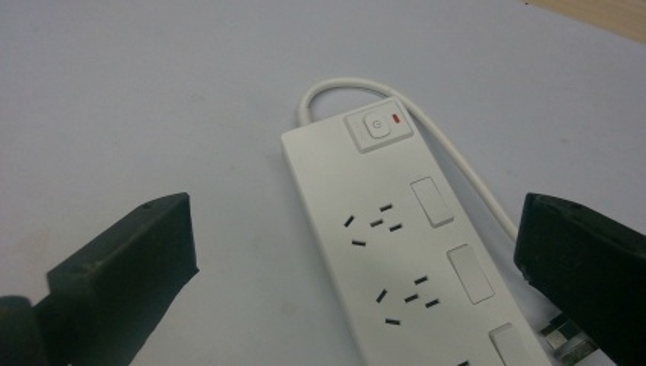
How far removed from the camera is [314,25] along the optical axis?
0.279 m

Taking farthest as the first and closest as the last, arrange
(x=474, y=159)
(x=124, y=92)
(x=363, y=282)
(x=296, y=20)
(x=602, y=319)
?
(x=296, y=20) > (x=124, y=92) > (x=474, y=159) > (x=363, y=282) > (x=602, y=319)

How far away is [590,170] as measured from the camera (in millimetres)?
227

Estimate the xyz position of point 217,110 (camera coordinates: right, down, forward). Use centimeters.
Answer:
(-7.9, -5.4, 24.8)

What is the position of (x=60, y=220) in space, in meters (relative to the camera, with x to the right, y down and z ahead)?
(-0.173, 0.025, 0.217)

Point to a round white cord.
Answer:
[460,160]

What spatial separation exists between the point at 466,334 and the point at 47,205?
27.0cm

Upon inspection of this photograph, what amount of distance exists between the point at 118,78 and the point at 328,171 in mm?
191

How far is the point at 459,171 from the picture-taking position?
226 mm

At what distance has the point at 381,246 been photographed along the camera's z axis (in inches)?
7.27

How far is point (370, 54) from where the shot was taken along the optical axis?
10.48 inches

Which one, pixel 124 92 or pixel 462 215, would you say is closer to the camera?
pixel 462 215

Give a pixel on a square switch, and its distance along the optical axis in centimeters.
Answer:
(377, 127), 21.0 centimeters

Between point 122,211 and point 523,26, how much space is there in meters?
0.341

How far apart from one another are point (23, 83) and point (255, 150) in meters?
0.197

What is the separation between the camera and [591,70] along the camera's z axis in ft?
0.844

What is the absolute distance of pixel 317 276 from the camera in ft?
0.664

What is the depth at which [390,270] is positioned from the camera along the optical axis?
7.07 inches

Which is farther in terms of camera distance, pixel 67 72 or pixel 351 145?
pixel 67 72
